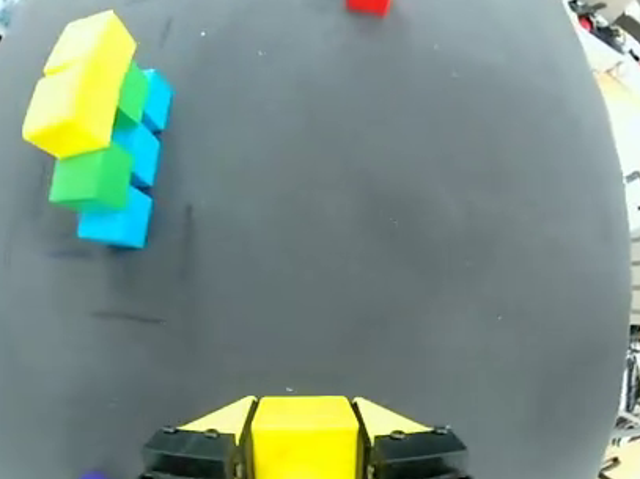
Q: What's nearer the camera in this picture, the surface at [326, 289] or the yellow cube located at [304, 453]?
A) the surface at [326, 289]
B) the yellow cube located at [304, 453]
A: B
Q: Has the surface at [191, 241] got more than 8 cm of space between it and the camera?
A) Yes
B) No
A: A
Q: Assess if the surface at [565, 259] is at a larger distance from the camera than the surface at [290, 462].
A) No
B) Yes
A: B
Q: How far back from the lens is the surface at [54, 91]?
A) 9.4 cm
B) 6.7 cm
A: A
